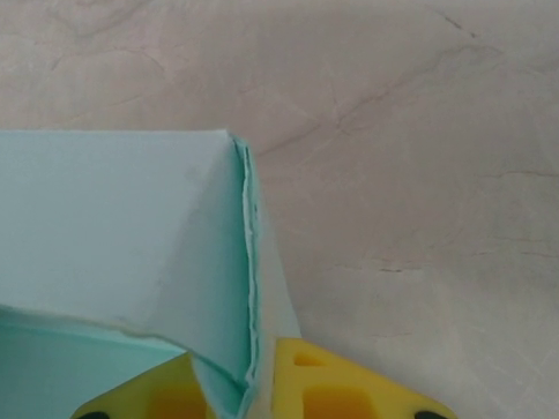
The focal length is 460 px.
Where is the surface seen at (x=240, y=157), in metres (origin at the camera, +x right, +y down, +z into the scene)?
(-0.008, -0.010, 0.088)

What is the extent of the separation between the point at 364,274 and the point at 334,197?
3.7cm

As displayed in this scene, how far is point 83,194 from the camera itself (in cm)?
7.8

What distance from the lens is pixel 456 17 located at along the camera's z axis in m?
0.206

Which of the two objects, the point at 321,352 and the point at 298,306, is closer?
the point at 321,352

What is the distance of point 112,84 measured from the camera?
11.13 inches

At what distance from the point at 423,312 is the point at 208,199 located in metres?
0.138

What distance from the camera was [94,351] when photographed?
0.481 ft

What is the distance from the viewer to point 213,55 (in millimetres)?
256

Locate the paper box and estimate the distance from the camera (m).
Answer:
(73,225), 0.073 m

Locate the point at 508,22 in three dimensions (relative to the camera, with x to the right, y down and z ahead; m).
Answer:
(0.099, -0.081, 0.198)

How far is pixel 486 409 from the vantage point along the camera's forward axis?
6.85 inches

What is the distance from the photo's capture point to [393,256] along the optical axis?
0.646 ft

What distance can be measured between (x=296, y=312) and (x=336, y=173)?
6.6 cm

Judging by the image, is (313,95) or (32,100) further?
(32,100)

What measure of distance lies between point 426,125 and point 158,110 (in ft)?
0.496

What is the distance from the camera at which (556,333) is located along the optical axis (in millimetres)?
170

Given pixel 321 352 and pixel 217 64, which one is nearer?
pixel 321 352
